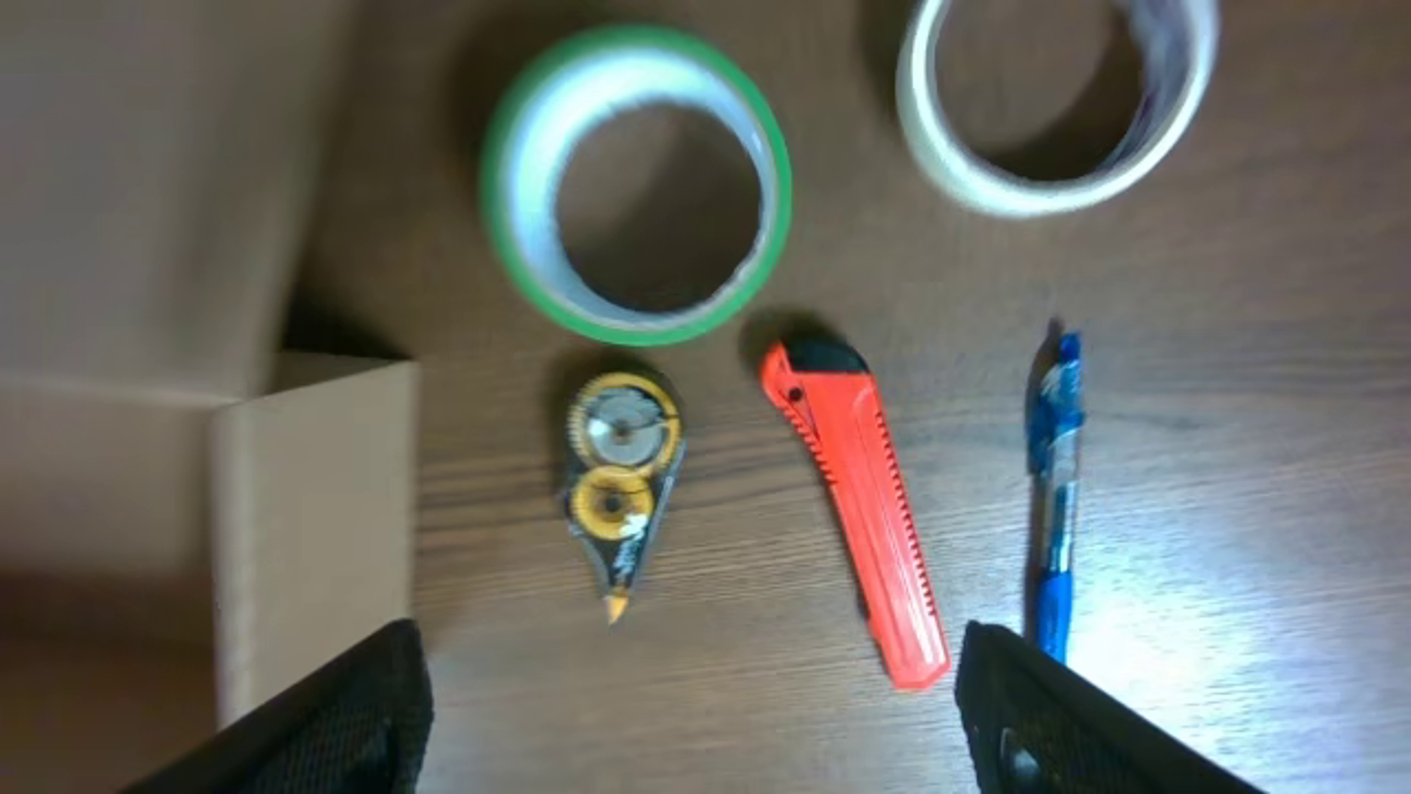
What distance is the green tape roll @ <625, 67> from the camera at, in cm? About 21.3 centimeters
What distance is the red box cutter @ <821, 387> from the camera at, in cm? About 25.0 centimeters
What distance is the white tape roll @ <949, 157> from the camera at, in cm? About 22.6 centimeters
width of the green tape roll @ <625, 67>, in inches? About 3.6 inches
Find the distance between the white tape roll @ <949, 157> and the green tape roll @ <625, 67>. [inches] About 4.1 inches
